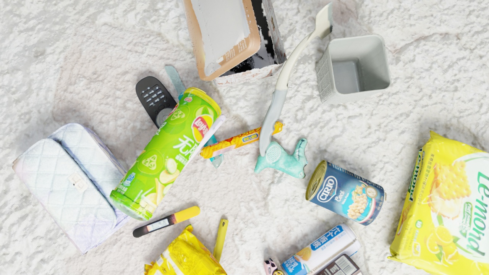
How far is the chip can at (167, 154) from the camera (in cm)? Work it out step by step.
Edges: (210, 97), (125, 214)
Actual size across the view ≈ 22.9 cm
Apparent size = √((210 - 125)² + (214 - 97)²) = 145 px
Focal length ≈ 350 px
Depth = focal length · actual size / apparent size = 350 · 22.9 / 145 = 55.3 cm
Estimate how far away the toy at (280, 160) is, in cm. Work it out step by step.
Edges: (256, 162), (307, 161)
Actual size across the view ≈ 9.0 cm
Apparent size = √((307 - 256)² + (162 - 161)²) = 51 px
Depth = focal length · actual size / apparent size = 350 · 9.0 / 51 = 61.8 cm
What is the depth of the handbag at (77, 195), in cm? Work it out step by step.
Edges: (40, 139), (116, 231)
Actual size across the view ≈ 19.7 cm
Apparent size = √((116 - 40)² + (231 - 139)²) = 119 px
Depth = focal length · actual size / apparent size = 350 · 19.7 / 119 = 57.9 cm
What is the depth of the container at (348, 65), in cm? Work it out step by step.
Edges: (316, 74), (387, 62)
Actual size across the view ≈ 12.3 cm
Apparent size = √((387 - 316)² + (74 - 62)²) = 72 px
Depth = focal length · actual size / apparent size = 350 · 12.3 / 72 = 59.8 cm
